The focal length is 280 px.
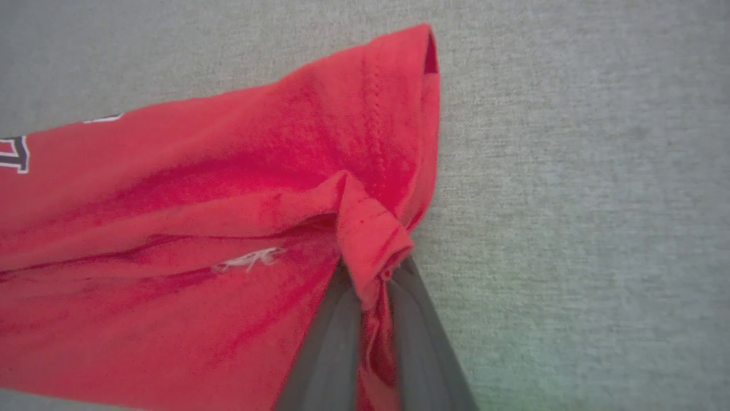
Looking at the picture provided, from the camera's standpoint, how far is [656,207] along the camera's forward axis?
0.285ft

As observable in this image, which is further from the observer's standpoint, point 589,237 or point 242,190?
point 242,190

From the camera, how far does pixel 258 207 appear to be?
0.104m

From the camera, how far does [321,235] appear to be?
0.106 metres

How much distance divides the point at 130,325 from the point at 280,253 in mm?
79

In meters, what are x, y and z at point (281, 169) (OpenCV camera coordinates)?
(-0.032, -0.013, 0.110)

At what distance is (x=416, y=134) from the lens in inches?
3.62

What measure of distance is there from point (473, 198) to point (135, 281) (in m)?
0.148

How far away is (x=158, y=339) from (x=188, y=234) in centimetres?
4.8

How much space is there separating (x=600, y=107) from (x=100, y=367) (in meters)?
0.232

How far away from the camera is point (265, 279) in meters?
0.110

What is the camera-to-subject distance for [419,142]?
9.3 cm

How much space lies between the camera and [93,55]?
0.164 meters

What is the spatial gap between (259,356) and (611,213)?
5.24 inches

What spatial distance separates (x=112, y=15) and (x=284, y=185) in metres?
0.185

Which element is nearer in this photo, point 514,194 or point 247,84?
point 514,194

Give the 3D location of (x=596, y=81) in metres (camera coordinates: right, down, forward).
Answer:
(0.084, -0.044, 0.099)

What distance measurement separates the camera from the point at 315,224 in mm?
105

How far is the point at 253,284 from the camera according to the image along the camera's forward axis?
0.365 ft

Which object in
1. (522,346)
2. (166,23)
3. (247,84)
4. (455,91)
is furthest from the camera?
(166,23)

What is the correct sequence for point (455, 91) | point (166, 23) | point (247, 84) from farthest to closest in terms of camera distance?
point (166, 23) → point (247, 84) → point (455, 91)

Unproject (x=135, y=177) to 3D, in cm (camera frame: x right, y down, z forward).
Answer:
(-9.9, -1.1, 11.9)

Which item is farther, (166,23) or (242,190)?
(166,23)
